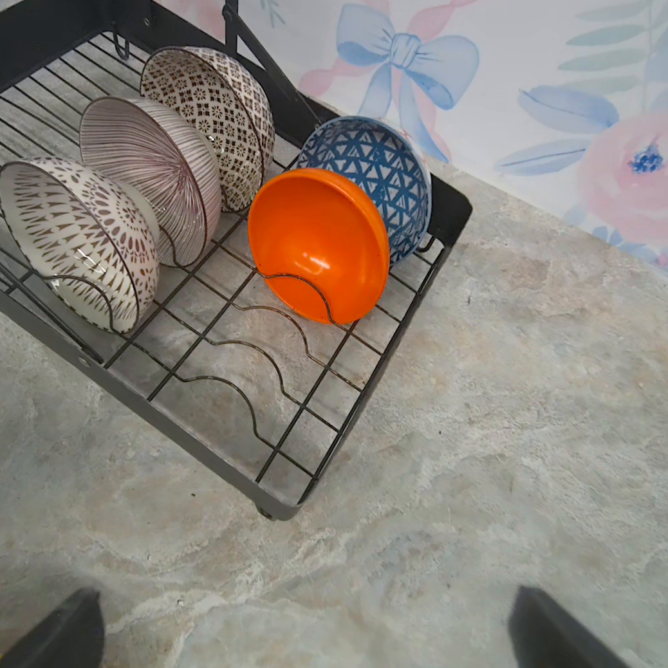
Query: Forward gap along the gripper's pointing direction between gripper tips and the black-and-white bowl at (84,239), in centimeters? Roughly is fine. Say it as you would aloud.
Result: twenty-seven centimetres
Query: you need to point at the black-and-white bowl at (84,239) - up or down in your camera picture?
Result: up
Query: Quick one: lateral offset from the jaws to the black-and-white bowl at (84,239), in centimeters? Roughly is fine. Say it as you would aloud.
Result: left sixteen centimetres
